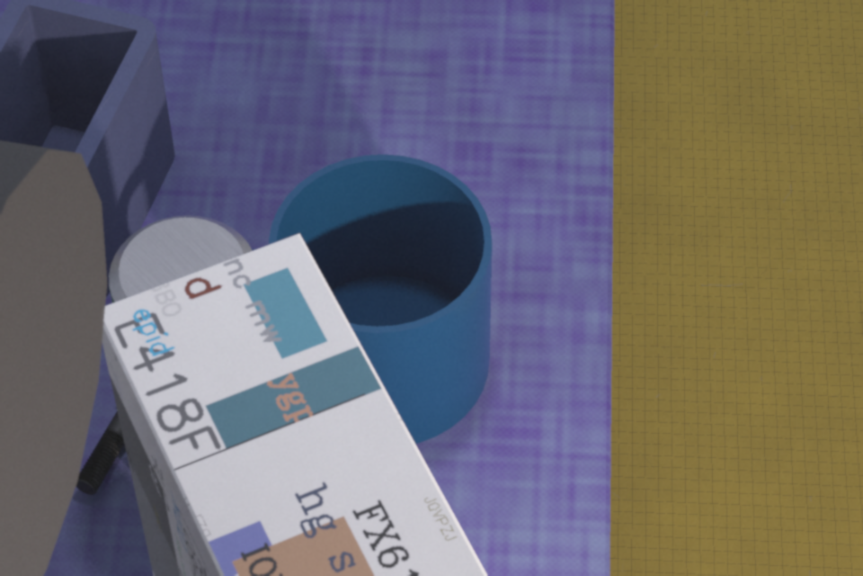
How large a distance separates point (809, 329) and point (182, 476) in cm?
139.1

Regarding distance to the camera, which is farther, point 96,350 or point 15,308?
point 96,350

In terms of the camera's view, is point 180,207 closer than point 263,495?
No

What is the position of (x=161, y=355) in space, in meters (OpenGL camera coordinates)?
(-0.072, -0.018, -0.607)

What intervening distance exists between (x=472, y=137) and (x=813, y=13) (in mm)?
1173

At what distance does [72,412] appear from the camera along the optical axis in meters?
0.486

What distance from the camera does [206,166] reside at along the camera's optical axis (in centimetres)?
101.6

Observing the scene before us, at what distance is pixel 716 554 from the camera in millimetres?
1797

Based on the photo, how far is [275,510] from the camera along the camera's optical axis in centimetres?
57.9

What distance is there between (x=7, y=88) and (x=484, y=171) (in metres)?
0.210

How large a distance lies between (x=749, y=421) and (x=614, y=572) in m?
0.181

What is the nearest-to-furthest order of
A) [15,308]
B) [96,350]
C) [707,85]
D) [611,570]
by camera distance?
[15,308]
[96,350]
[611,570]
[707,85]

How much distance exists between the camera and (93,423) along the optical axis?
3.075 ft

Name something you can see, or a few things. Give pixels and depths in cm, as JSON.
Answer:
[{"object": "mug", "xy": [403, 272], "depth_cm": 97.2}]

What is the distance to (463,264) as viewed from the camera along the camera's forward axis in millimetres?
940

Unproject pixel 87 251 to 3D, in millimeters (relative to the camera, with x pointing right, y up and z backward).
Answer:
(-72, 8, -477)

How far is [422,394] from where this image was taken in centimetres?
90.3

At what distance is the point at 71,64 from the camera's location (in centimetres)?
98.7
